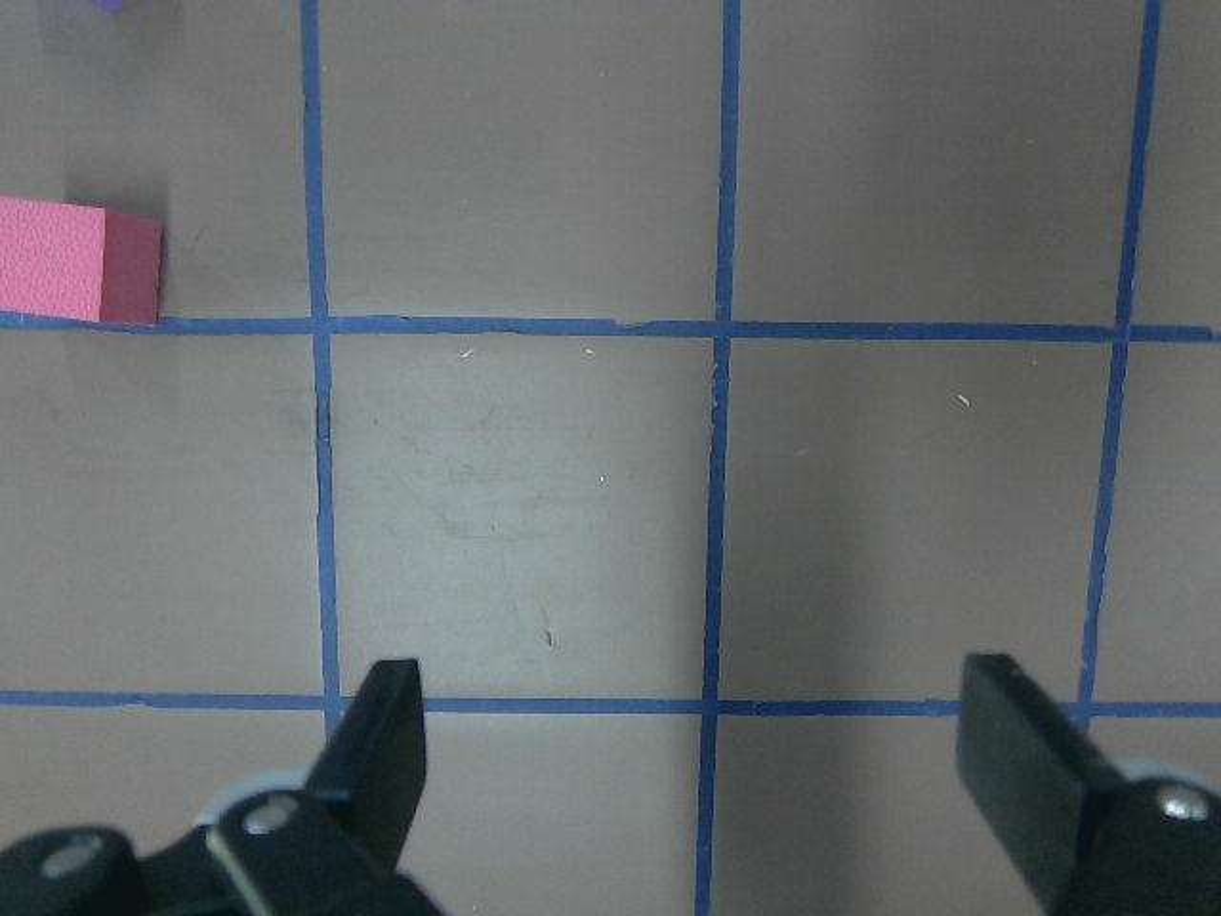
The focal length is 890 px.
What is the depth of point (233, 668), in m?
0.562
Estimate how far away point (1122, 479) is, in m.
0.549
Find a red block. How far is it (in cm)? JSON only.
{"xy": [75, 262], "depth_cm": 46.5}
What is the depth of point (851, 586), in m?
0.558
